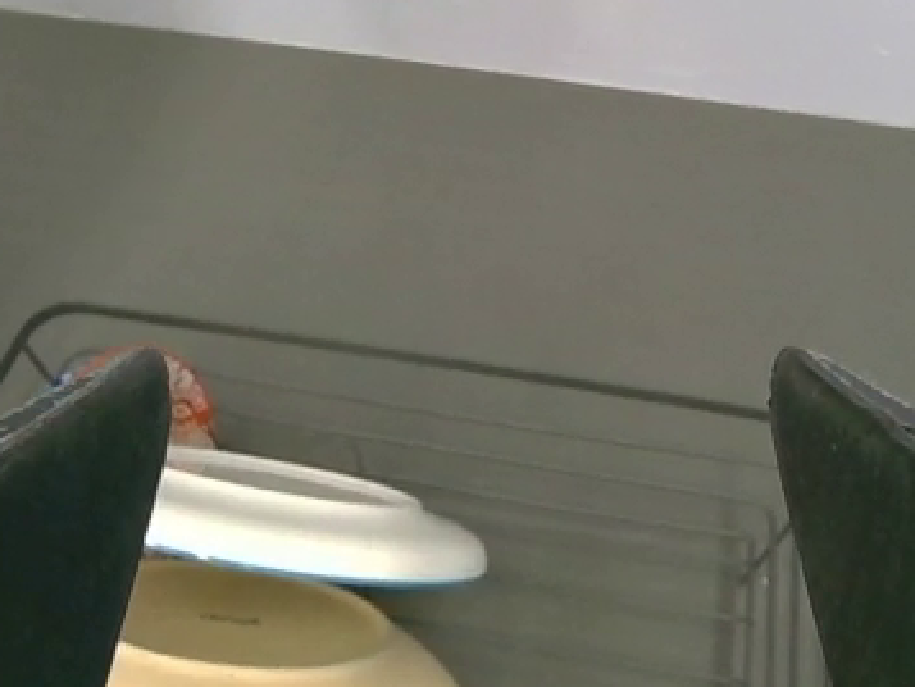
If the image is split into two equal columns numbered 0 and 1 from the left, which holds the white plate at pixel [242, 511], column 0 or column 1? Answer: column 0
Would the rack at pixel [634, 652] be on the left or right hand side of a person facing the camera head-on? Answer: left
